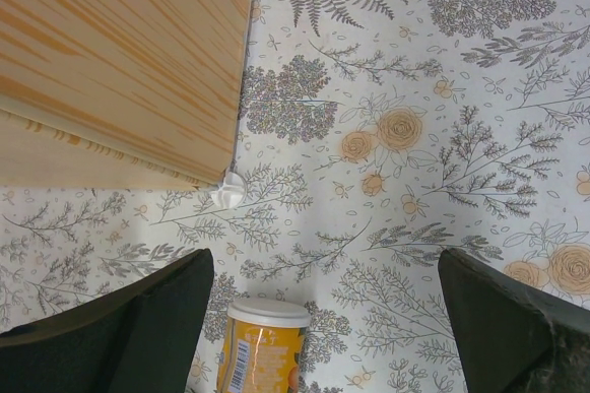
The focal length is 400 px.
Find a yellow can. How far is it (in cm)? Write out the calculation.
Position in the image: (265, 329)
Opposite edges: (222, 350), (299, 362)
Span in pixels = √((299 - 222)² + (362 - 350)²) = 78 px
Physical span ≈ 5.9 cm
Distance from the camera = focal length · physical span / span in pixels = 400 · 5.9 / 78 = 30.3 cm
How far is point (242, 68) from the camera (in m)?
0.390
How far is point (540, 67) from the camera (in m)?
0.337
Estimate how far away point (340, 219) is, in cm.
35.5
